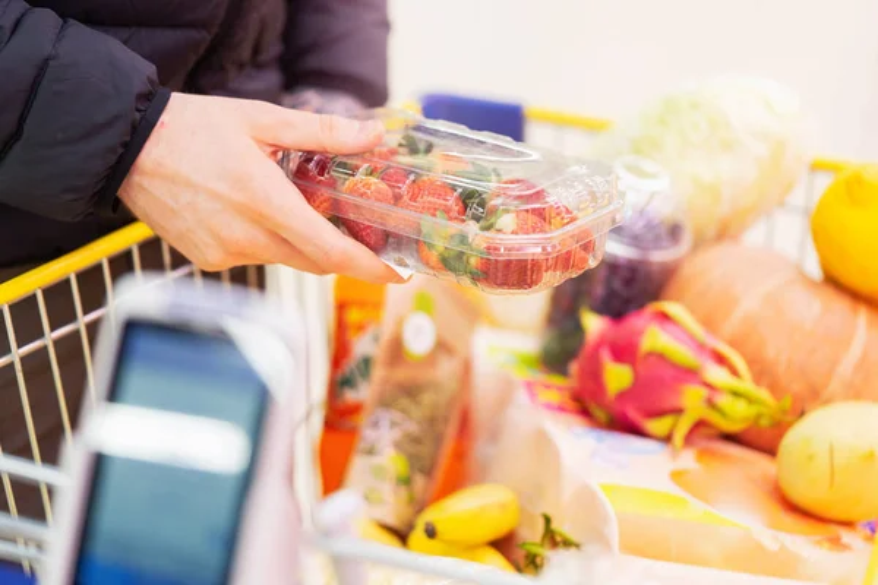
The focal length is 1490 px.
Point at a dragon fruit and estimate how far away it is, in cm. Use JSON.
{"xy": [668, 378], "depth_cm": 94.0}
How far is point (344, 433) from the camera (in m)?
1.107
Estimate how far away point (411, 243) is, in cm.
80.4
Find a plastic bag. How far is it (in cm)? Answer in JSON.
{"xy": [413, 401], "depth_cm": 105.5}
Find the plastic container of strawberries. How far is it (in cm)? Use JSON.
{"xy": [464, 205], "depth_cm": 79.9}
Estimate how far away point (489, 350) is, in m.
1.091
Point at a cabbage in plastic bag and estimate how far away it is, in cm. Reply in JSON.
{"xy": [720, 149], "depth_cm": 103.7}
